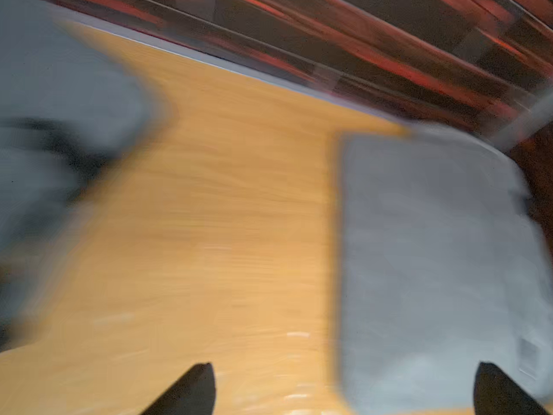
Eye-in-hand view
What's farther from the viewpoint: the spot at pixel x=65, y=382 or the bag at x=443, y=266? bag at x=443, y=266
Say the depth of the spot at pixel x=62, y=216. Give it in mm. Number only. 321
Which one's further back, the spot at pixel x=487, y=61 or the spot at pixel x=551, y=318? spot at pixel x=487, y=61
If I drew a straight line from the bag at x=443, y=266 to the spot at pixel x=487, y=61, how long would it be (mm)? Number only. 383
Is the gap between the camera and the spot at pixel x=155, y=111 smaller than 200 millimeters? no
